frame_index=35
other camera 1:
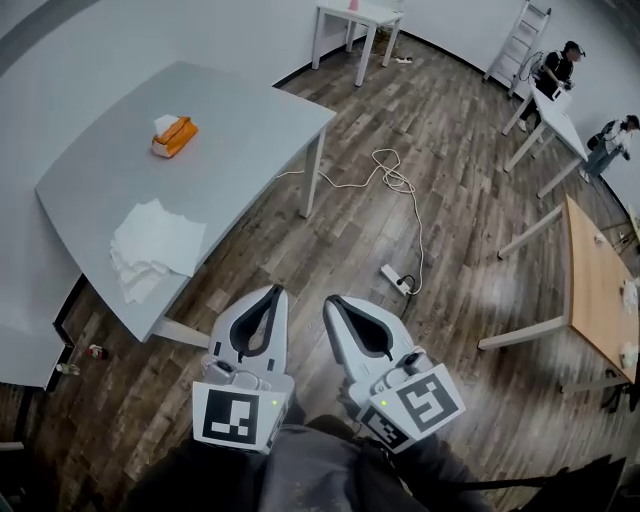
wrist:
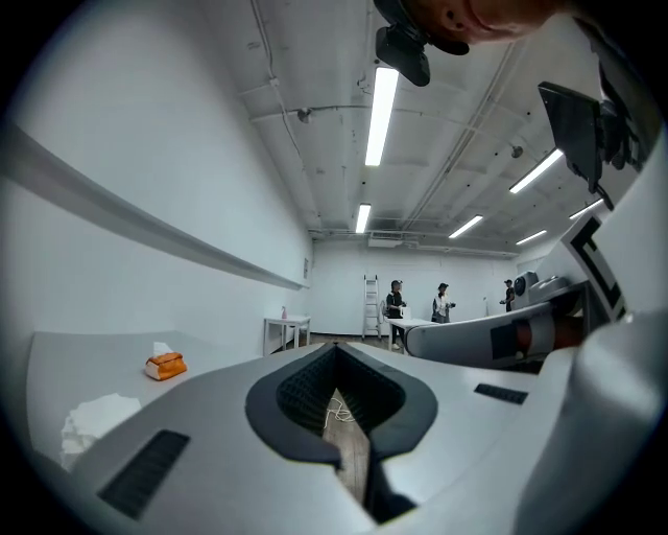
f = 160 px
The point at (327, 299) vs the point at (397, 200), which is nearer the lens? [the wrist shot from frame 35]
The point at (397, 200).
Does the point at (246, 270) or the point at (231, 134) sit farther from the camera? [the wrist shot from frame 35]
The point at (246, 270).
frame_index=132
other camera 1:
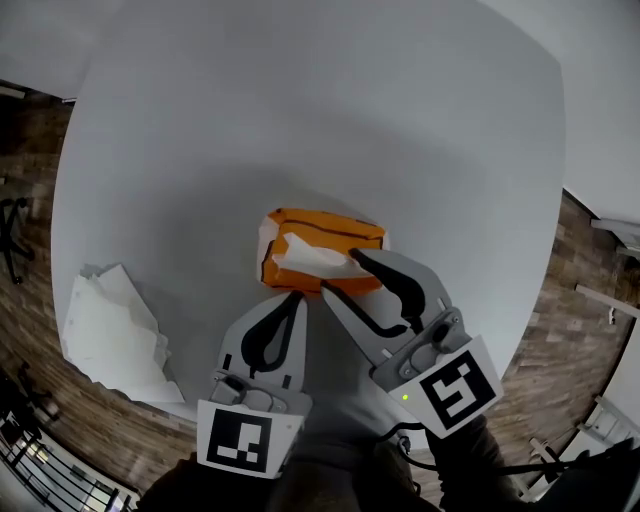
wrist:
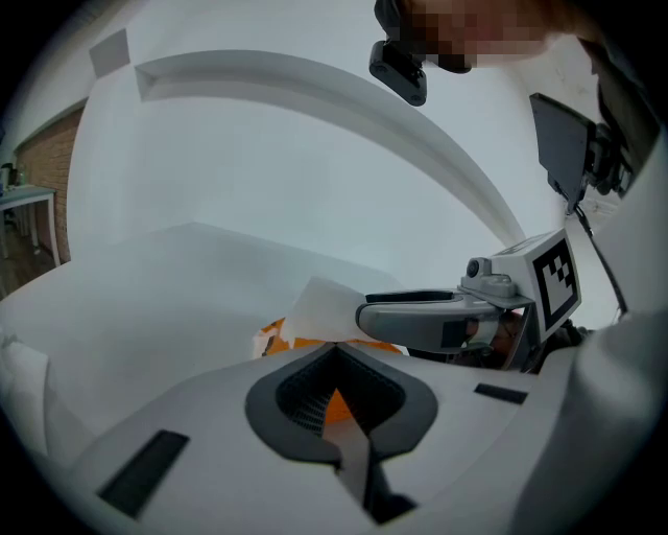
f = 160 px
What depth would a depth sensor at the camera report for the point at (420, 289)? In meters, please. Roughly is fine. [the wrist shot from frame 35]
4.4m.
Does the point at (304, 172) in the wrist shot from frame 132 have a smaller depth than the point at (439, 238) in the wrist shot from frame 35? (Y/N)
Y.
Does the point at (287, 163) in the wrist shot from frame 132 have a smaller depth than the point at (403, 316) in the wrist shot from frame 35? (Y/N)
Y.
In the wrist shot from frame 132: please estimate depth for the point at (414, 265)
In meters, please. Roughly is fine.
0.9m.
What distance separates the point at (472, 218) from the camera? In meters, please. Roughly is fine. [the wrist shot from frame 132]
0.9m.
